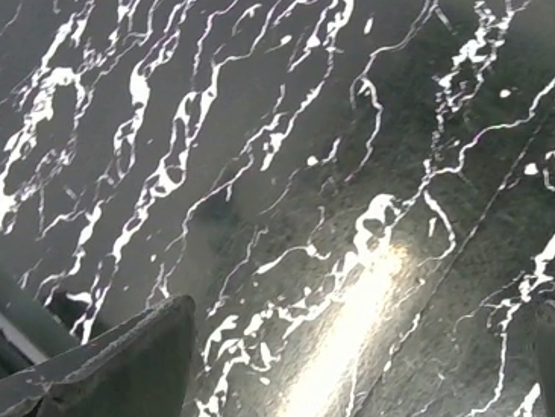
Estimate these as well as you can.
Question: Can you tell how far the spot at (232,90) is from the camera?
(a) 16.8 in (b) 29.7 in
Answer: a

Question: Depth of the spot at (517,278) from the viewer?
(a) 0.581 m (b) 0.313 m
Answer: b

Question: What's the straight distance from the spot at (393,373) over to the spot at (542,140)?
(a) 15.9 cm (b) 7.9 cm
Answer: a

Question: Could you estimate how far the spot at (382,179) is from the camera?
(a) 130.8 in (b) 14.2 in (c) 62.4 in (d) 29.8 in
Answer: b

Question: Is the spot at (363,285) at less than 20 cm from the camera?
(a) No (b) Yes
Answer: a

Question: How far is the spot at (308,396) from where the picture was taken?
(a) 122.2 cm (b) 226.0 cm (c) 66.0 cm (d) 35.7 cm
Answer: d

